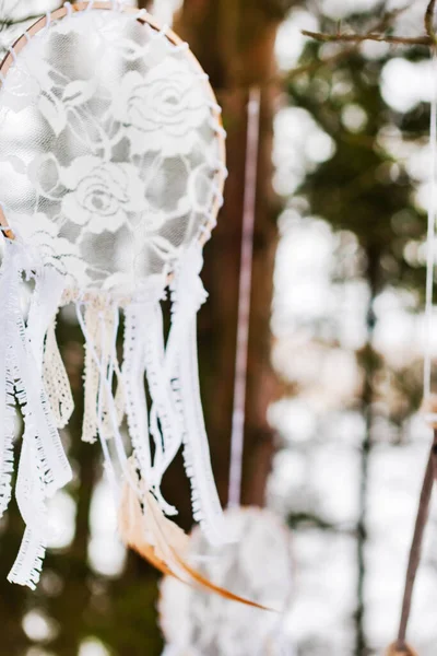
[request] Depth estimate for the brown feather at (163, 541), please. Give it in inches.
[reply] Close to 35.6 in.
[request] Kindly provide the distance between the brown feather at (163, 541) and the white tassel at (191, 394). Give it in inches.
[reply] It's about 4.8 in.
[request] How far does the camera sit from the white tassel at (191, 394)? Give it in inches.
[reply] 36.3 in or so.
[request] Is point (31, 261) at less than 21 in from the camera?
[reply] No
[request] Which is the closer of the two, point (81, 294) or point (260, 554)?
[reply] Point (81, 294) is closer to the camera.
